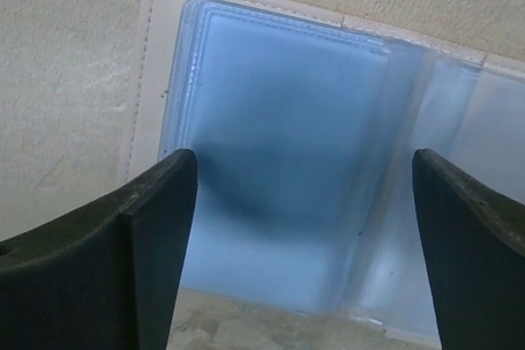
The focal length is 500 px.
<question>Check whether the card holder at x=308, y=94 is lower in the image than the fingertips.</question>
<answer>No.</answer>
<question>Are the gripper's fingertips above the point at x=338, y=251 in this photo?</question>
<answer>Yes.</answer>
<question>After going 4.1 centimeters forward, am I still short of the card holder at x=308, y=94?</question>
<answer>No.</answer>
